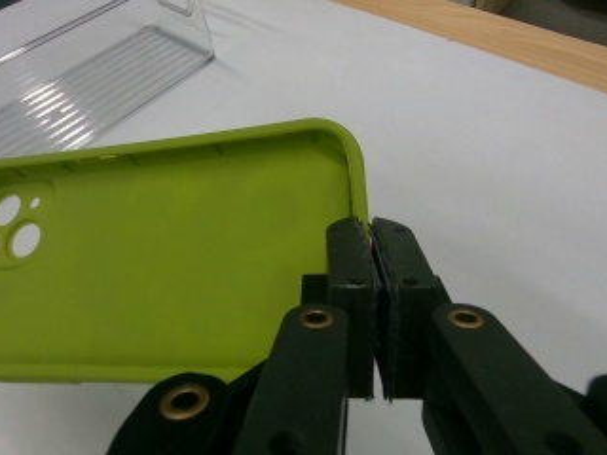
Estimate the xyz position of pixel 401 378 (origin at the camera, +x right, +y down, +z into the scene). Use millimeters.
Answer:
(18, 27, 73)

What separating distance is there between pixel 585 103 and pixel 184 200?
28.4cm

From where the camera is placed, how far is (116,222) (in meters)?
0.131

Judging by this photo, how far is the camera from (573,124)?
262 millimetres

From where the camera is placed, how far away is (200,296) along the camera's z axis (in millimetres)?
110

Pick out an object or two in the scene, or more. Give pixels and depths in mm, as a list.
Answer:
- case [147, 275]: 119 mm

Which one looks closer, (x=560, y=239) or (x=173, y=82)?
(x=560, y=239)

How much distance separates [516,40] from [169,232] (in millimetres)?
367

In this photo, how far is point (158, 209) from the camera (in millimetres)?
128

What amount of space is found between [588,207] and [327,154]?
191 millimetres

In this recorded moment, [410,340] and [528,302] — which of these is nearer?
[410,340]

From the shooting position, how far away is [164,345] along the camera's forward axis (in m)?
0.108

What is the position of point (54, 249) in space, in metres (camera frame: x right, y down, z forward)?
(-0.079, 0.007, 0.135)

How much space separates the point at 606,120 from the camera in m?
0.261

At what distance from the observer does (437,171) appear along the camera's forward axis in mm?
253

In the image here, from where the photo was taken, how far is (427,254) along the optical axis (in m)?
0.220

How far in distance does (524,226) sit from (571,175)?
0.053 metres

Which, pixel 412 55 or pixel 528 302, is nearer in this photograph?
pixel 528 302
